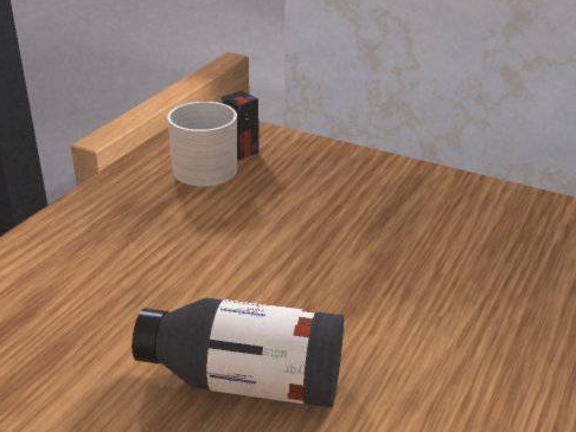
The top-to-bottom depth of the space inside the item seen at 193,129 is 0.047 metres.
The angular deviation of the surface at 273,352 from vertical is 43 degrees.
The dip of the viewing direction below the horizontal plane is 32 degrees.
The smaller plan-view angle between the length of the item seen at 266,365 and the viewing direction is 80 degrees.
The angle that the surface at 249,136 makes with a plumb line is 0 degrees.
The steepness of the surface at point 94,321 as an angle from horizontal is 0 degrees.
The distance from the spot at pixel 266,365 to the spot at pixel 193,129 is 0.256 metres.
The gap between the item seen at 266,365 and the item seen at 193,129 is 0.192 metres.
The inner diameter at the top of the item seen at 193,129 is 0.052 metres.
